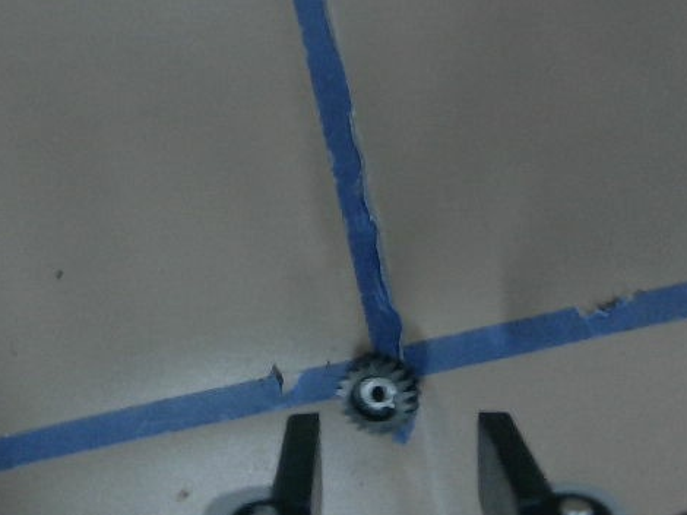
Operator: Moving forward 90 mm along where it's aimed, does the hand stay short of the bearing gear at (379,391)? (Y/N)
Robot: N
